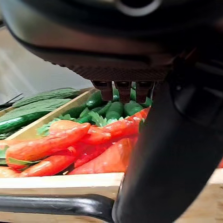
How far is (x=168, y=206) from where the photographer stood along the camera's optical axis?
0.066m

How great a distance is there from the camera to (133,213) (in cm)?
7.9

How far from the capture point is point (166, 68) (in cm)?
6.2

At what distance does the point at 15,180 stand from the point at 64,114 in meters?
0.233

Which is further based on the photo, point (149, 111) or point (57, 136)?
point (57, 136)

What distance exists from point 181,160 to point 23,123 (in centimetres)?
39.9

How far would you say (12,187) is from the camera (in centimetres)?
16.7

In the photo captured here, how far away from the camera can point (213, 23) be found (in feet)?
0.133

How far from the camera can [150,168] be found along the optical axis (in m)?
0.065

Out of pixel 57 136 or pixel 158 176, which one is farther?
pixel 57 136

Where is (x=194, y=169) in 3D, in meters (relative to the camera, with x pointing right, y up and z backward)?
(0.037, -0.026, -0.056)

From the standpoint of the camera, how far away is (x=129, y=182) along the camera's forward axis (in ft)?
0.253

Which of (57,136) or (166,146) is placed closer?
(166,146)

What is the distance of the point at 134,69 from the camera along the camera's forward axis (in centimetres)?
6.9

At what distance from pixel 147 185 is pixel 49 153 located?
0.551 ft

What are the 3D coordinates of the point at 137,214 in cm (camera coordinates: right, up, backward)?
(1.5, -6.0, -7.8)

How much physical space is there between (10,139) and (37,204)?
171 mm
